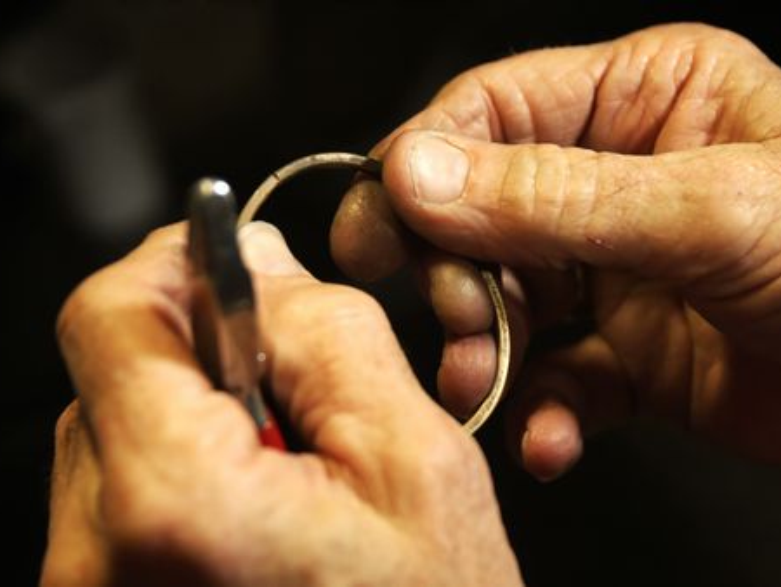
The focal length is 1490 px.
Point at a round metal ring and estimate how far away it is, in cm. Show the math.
Pixel: (485, 275)
Edge pixels: (290, 164), (505, 369)
Apparent span = √((505 − 290)² + (369 − 164)²) = 297 px
Real span ≈ 6.0 cm
Distance = focal length × real span / apparent span = 1490 × 6.0 / 297 = 30.1 cm
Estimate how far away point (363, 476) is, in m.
0.243
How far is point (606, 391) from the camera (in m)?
0.373
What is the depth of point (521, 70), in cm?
34.9
